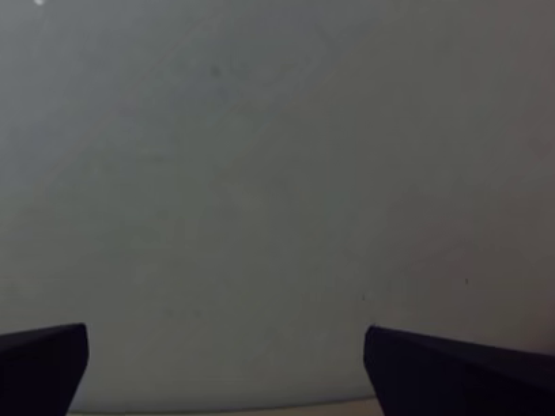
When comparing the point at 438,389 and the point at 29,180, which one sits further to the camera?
the point at 29,180

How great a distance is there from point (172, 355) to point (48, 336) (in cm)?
46.8

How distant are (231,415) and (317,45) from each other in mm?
415

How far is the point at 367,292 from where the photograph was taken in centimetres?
53.2

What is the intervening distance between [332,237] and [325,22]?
8.78 inches

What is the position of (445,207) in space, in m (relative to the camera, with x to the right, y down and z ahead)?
(0.192, -0.001, 0.515)

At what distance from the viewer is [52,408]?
0.253 ft

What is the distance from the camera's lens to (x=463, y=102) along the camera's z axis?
1.576ft

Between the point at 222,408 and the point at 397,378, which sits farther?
the point at 222,408

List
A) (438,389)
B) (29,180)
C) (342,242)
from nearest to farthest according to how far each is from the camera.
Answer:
1. (438,389)
2. (29,180)
3. (342,242)

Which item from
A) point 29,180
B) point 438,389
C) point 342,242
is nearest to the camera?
point 438,389

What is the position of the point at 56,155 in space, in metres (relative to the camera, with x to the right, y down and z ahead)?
(-0.215, -0.053, 0.424)

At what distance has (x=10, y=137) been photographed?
40.9 centimetres

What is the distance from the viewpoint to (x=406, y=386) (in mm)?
87

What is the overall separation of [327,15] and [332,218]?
0.683ft

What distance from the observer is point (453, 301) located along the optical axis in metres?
0.557

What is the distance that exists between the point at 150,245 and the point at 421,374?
1.376ft

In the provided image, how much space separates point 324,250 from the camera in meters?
0.506

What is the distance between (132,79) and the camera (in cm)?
41.7

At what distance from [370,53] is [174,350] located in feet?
1.271

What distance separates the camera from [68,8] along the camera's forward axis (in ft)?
1.255

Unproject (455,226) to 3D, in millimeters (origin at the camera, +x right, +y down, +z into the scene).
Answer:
(209, 21, 525)
